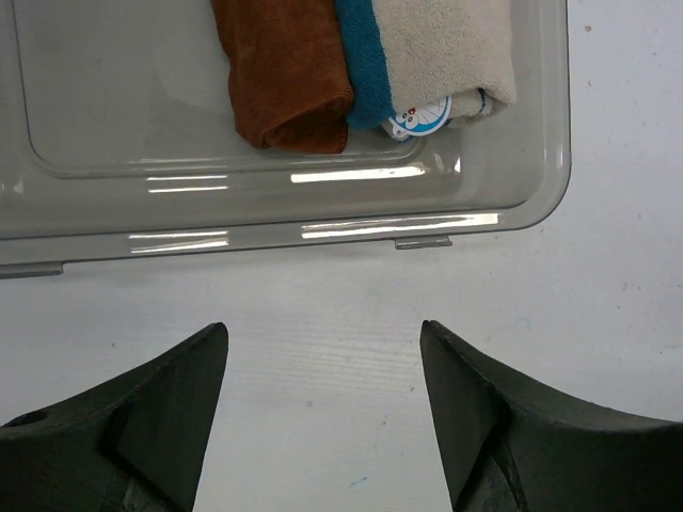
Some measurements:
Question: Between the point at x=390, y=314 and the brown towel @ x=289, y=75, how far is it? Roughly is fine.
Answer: Just about 8 inches.

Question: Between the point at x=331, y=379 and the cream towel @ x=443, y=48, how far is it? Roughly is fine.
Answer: Just about 10 inches.

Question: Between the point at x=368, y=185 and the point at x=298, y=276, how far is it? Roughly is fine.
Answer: Just about 4 inches.

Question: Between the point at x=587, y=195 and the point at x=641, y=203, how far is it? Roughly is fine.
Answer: Just about 2 inches.

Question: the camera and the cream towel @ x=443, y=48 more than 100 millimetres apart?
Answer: Yes

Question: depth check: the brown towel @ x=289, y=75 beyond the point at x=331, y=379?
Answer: No

